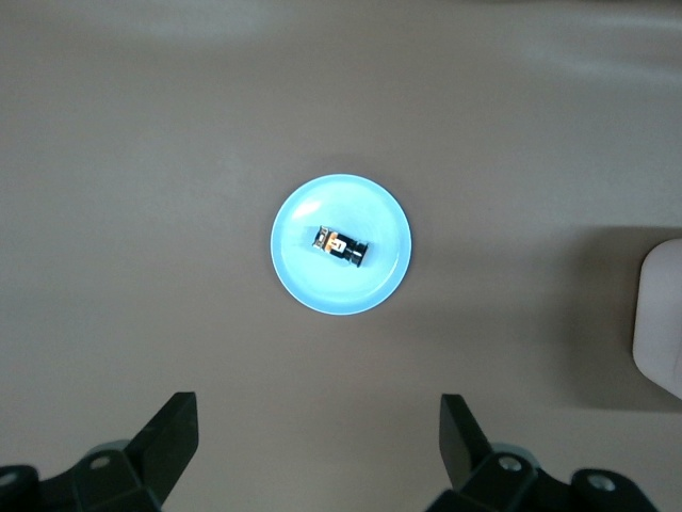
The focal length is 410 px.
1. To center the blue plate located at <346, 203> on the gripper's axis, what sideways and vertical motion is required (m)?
Right 0.013 m, up 0.104 m
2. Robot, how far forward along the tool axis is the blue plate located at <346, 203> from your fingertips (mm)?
401 mm
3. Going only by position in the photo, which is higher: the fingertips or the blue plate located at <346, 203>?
The blue plate located at <346, 203>
